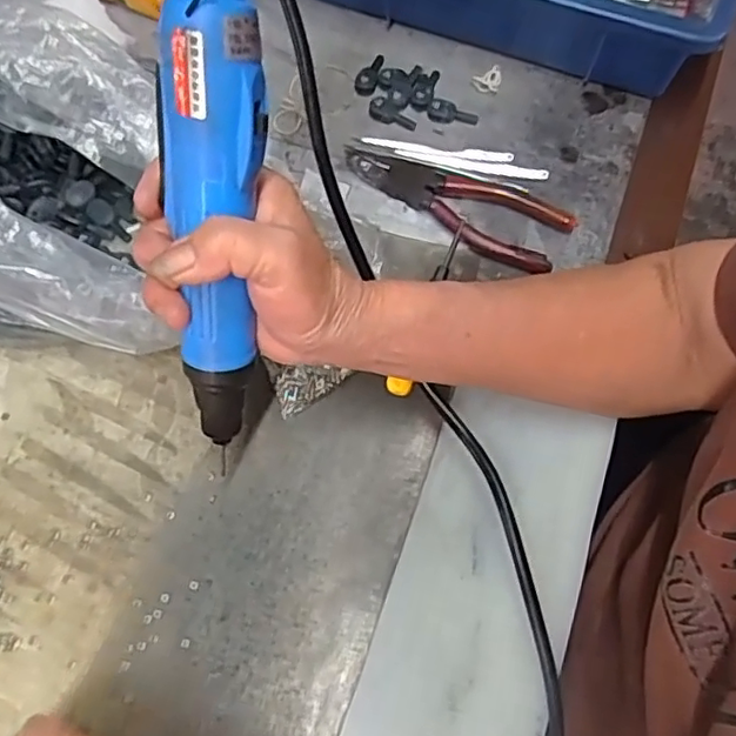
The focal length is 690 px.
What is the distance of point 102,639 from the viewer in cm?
36.9

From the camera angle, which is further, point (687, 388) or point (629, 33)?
point (629, 33)

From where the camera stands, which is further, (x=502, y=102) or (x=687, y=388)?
(x=502, y=102)

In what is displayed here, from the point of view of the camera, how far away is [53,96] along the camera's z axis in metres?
0.351

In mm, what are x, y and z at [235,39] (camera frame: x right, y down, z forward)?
(-47, -119, 243)

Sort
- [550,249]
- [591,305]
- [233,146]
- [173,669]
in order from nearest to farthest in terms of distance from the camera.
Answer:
1. [233,146]
2. [591,305]
3. [173,669]
4. [550,249]

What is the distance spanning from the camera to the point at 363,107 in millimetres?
464

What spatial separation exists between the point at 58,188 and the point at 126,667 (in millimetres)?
279

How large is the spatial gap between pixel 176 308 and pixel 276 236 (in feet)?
0.189

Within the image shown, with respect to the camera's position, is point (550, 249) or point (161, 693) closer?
point (161, 693)

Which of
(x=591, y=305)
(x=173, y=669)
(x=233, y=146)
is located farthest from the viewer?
(x=173, y=669)

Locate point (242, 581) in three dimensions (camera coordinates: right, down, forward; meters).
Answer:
(-0.065, 0.112, 0.376)

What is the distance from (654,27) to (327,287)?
26.5cm

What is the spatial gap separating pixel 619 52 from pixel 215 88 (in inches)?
11.40

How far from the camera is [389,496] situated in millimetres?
386

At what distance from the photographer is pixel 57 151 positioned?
0.425m

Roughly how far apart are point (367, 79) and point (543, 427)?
0.869 ft

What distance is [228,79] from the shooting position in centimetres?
24.8

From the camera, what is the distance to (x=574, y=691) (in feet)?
1.365

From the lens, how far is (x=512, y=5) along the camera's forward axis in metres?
0.415

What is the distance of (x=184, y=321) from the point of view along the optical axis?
0.990 feet

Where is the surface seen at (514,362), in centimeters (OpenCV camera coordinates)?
(7.3, -0.4, 33.6)

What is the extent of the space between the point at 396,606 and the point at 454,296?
0.165m
